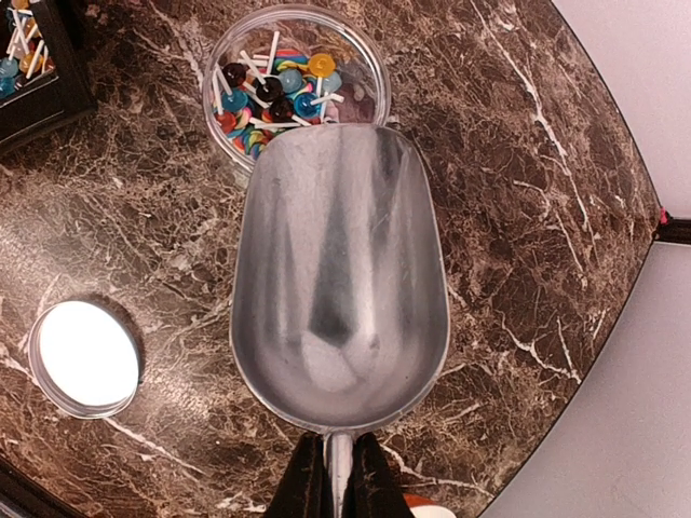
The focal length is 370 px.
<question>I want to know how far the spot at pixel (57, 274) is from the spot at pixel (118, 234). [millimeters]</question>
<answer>~55 millimeters</answer>
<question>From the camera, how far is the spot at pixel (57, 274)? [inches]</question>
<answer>~8.0 inches</answer>
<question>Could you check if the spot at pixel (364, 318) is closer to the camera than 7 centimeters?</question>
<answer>No</answer>
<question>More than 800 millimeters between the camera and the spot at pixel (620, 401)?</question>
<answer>No</answer>
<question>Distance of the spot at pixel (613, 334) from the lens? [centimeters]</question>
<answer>~38.5 centimeters</answer>
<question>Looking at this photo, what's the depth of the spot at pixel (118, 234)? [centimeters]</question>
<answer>~21.5 centimeters</answer>
